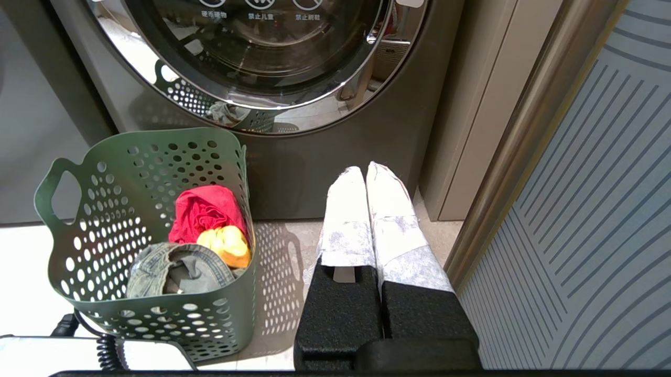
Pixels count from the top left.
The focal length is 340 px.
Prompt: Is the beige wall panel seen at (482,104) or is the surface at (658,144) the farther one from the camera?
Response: beige wall panel seen at (482,104)

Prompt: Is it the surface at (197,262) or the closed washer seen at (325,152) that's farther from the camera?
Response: closed washer seen at (325,152)

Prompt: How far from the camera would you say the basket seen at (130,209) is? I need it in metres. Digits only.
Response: 0.695

